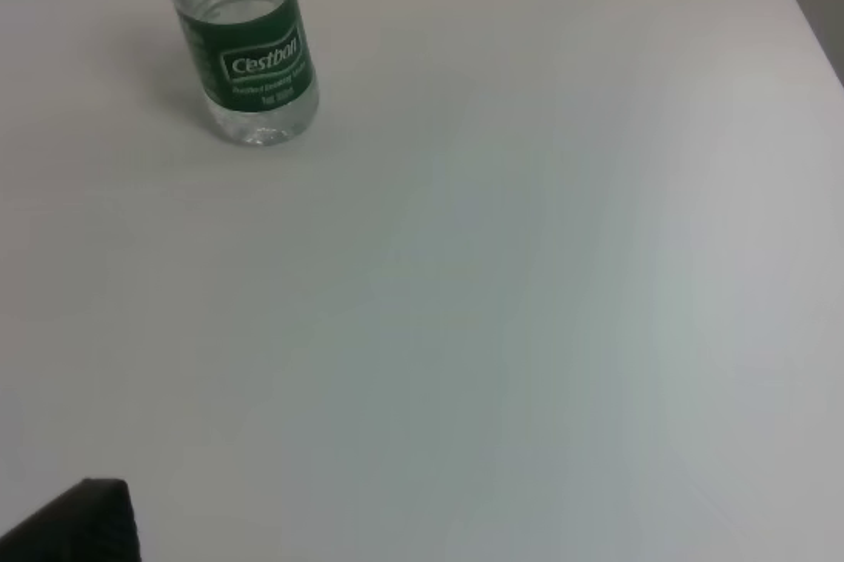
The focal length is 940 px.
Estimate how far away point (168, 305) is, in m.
0.42
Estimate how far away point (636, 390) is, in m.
0.41
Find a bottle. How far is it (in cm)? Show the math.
Location: (250, 54)
Edges: (191, 57), (302, 20)
Span in the image = √((302 - 191)² + (57 - 20)²) = 117 px
Real span ≈ 5.5 cm
Distance from the camera = focal length × real span / span in the image = 940 × 5.5 / 117 = 44.2 cm
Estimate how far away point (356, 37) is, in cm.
54.1
